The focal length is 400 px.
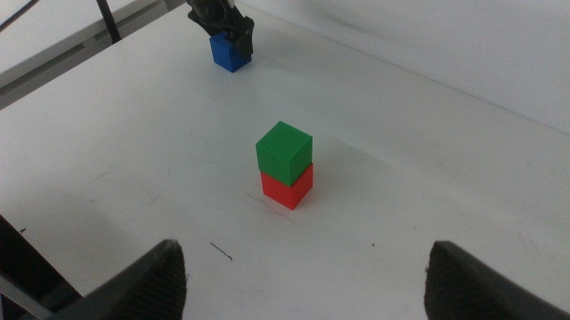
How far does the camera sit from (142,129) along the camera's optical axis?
0.651 meters

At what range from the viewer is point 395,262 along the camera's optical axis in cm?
49.2

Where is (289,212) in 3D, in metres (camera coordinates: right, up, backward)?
(0.015, -0.069, -0.542)

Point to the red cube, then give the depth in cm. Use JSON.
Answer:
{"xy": [287, 188], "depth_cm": 51.2}

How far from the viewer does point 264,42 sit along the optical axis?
0.809 m

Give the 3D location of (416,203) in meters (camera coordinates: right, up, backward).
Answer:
(0.188, -0.056, -0.550)

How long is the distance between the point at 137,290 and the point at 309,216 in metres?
0.460

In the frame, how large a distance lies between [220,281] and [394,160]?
12.07 inches

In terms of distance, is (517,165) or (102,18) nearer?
(517,165)

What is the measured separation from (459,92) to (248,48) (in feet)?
1.243

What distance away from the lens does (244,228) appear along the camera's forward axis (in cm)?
52.8

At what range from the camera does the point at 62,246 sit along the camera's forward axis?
1.697ft

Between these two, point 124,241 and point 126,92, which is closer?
point 124,241

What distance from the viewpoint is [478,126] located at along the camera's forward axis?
2.120 ft

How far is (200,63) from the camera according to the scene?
766mm

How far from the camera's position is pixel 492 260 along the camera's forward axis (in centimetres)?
49.3

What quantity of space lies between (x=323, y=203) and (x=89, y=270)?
1.013ft

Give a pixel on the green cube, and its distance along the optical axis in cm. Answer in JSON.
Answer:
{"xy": [284, 152], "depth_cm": 47.3}

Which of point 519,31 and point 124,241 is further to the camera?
point 519,31
